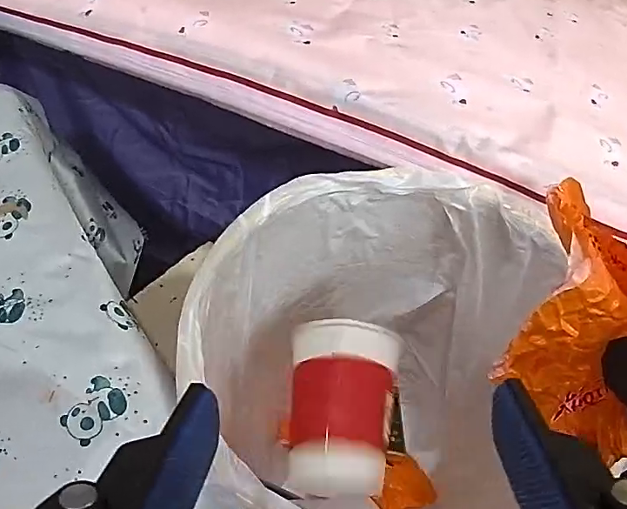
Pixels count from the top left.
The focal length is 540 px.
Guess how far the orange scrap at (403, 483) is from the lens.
16.4 in
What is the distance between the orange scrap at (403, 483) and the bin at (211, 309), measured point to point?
9.8 in
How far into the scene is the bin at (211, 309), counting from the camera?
10.9 in
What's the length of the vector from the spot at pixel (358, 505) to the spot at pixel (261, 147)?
18.6 in
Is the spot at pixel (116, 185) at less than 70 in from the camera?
Yes
